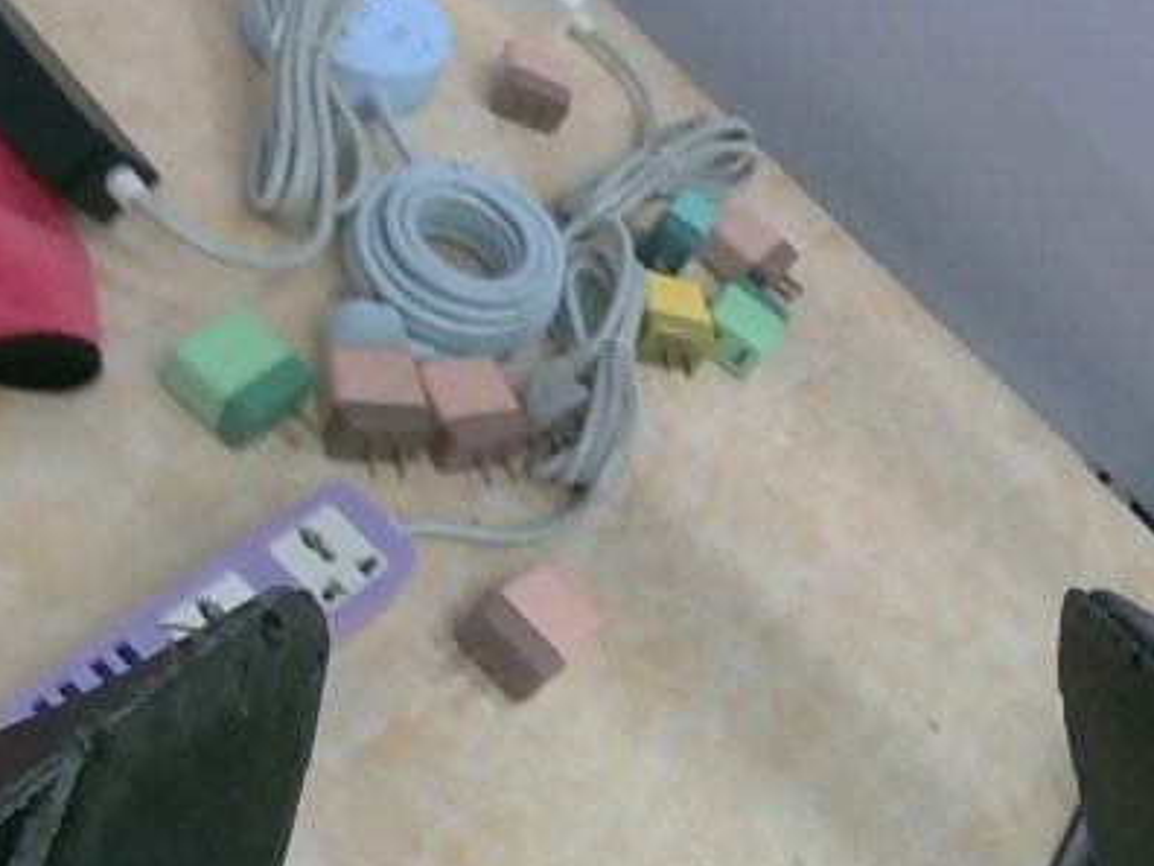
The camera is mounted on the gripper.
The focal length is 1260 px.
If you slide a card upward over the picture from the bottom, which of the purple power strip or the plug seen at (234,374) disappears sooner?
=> The purple power strip.
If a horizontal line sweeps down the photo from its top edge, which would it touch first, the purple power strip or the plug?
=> The plug.
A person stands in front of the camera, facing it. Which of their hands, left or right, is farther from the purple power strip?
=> Left.
